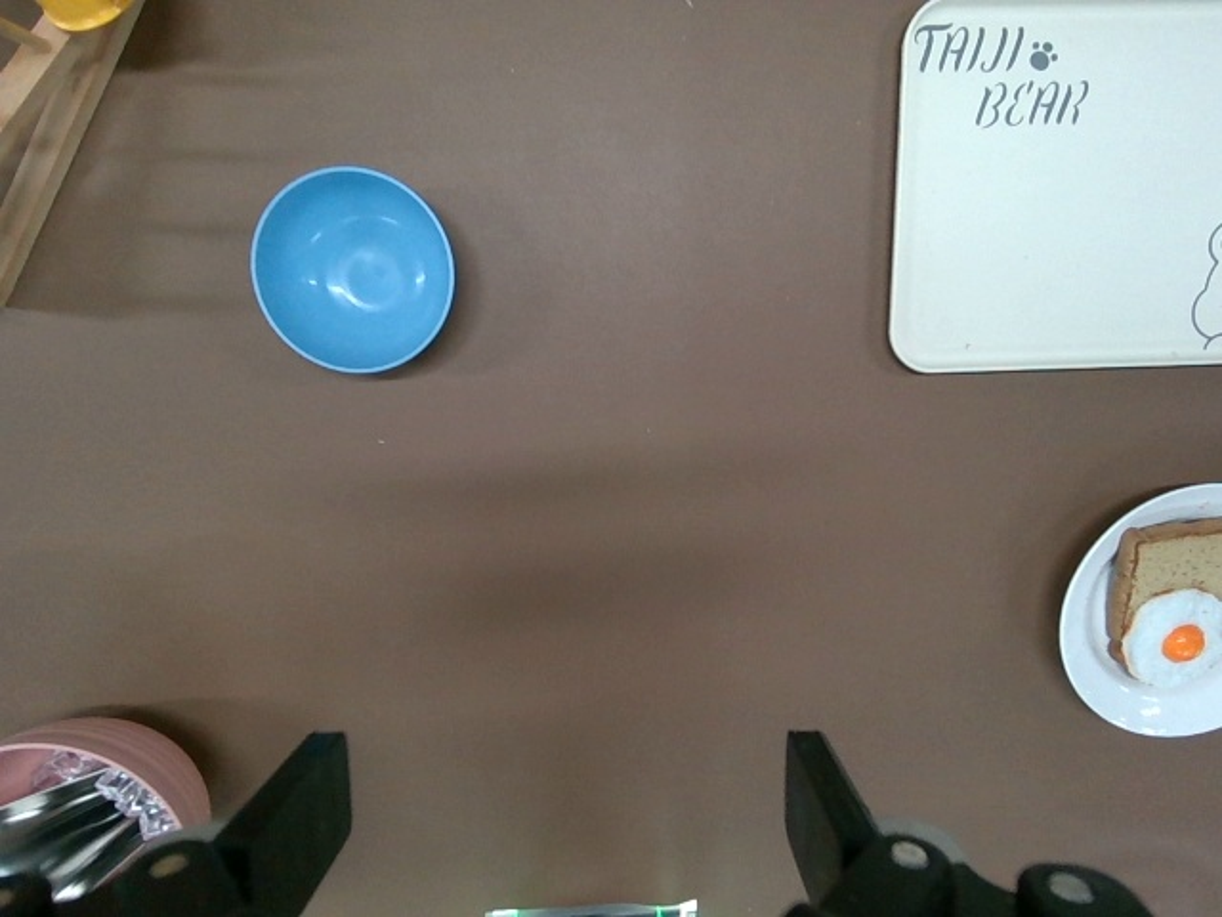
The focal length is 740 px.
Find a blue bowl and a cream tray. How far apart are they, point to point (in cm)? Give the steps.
Blue bowl: pixel (354, 268), depth: about 52.7 cm
Cream tray: pixel (1032, 251), depth: about 55.6 cm
Difference across the image: about 50.3 cm
Depth difference = 55.6 - 52.7 = 2.9 cm
Total distance = sqrt(difference across the image^2 + depth difference^2) = sqrt(50.3^2 + 2.9^2) = 50.4 cm
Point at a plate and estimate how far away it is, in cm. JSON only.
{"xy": [1096, 660], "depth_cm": 61.6}
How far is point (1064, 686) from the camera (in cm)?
64.0
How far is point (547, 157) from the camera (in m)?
0.53
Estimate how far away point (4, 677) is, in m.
0.59
